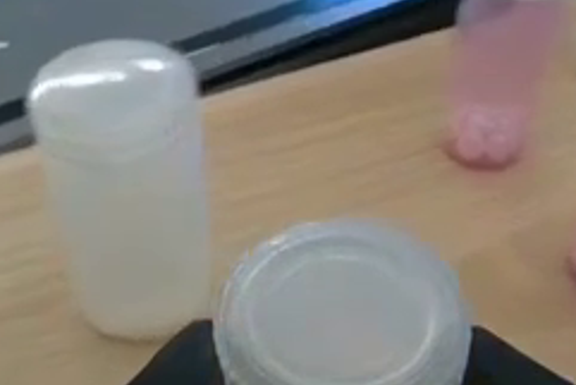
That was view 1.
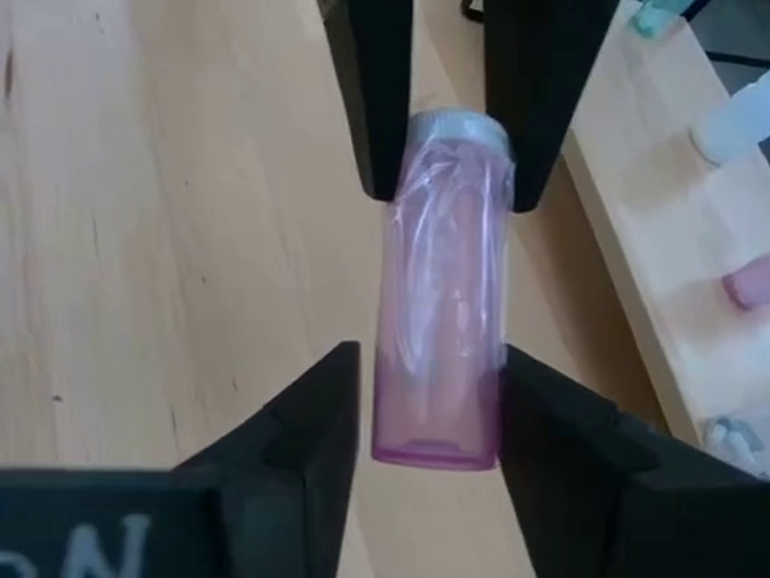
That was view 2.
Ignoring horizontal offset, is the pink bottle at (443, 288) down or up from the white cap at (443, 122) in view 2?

down

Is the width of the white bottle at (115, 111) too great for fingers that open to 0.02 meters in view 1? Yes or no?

Yes.

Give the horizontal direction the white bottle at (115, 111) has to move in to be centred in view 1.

right

